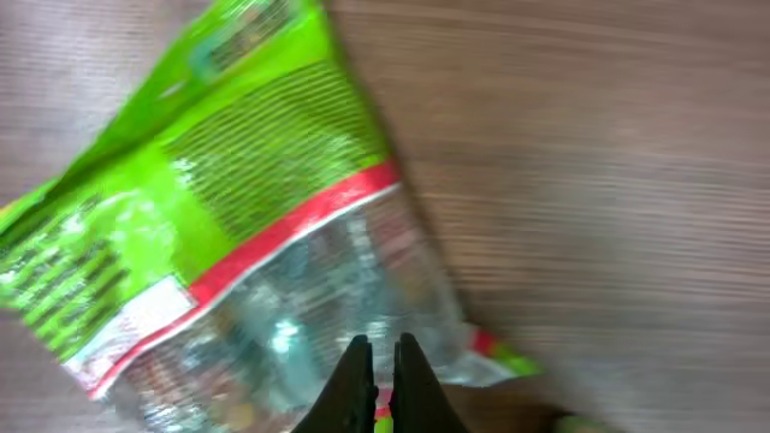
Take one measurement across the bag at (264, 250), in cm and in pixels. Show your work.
Actual size ≈ 12.9 cm
Opposite edges: (66, 368), (396, 173)
Size in pixels = √((396 − 66)² + (368 − 173)²) = 383 px
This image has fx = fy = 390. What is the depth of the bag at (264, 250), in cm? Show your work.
Depth = focal length × actual size ÷ size in pixels = 390 × 12.9 ÷ 383 = 13.1 cm
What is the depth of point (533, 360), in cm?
17.1
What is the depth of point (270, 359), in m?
0.137
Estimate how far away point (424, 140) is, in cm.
15.3
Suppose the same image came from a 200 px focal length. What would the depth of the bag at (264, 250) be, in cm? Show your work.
Depth = focal length × actual size ÷ size in pixels = 200 × 12.9 ÷ 383 = 6.7 cm
